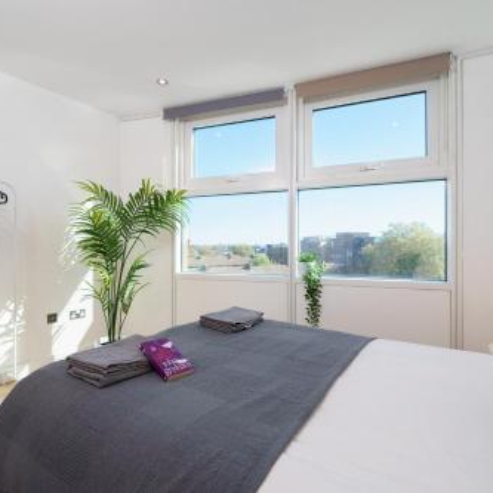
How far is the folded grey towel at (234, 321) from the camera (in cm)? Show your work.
Edge pixels: (204, 327), (263, 312)
Real size ≈ 33.5 cm
Size in the image = √((263 − 204)² + (327 − 312)²) = 61 px
Focal length ≈ 360 px
Depth = focal length × real size ÷ size in the image = 360 × 33.5 ÷ 61 = 197.7 cm
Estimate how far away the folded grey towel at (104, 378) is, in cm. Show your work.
Edge pixels: (67, 370), (146, 373)
Real size ≈ 27.2 cm
Size in the image = √((146 − 67)² + (373 − 370)²) = 79 px
Depth = focal length × real size ÷ size in the image = 360 × 27.2 ÷ 79 = 123.9 cm
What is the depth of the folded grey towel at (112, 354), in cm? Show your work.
Edge pixels: (69, 364), (141, 350)
Real size ≈ 26.5 cm
Size in the image = √((141 − 69)² + (364 − 350)²) = 73 px
Depth = focal length × real size ÷ size in the image = 360 × 26.5 ÷ 73 = 130.7 cm
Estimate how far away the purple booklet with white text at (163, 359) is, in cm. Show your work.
Edge pixels: (148, 339), (181, 376)
Real size ≈ 18.3 cm
Size in the image = √((181 − 148)² + (376 − 339)²) = 50 px
Depth = focal length × real size ÷ size in the image = 360 × 18.3 ÷ 50 = 131.8 cm
